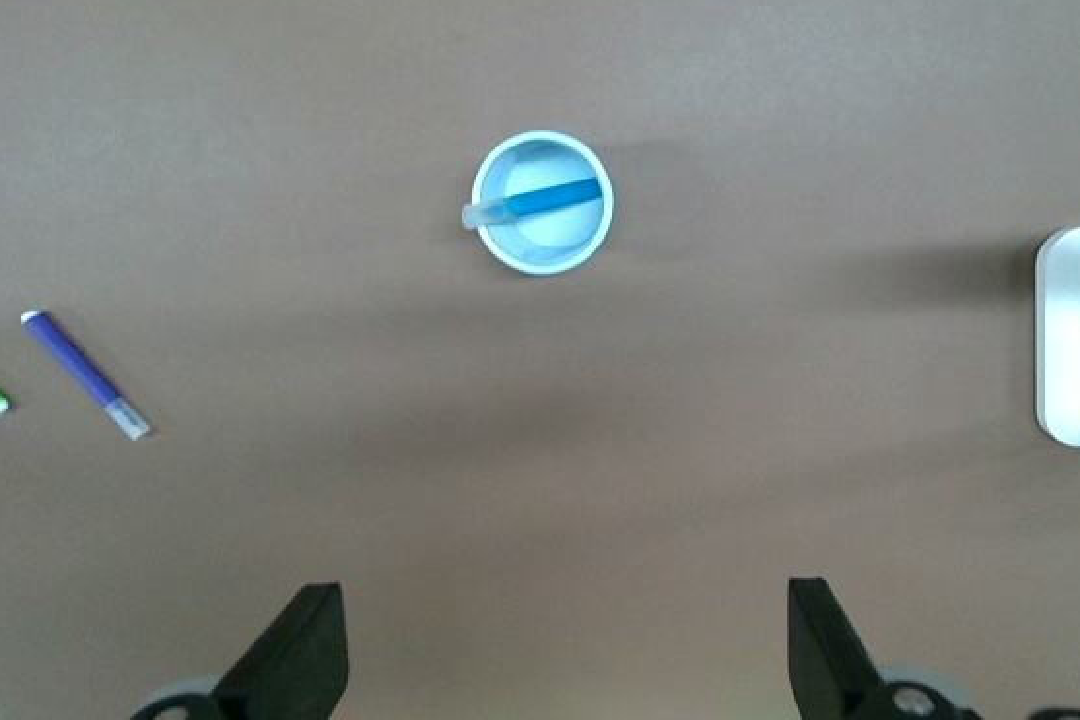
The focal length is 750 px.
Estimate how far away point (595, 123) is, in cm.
55.8
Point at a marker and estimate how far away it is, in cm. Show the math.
Position in the image: (39, 325)
Opposite edges: (27, 311), (143, 434)
Span in the image = sqrt((143 - 27)**2 + (434 - 311)**2) = 169 px
Physical span ~ 13.3 cm
Distance = focal length * physical span / span in the image = 750 * 13.3 / 169 = 59.0 cm
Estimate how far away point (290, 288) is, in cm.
59.8
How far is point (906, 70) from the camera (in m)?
0.538
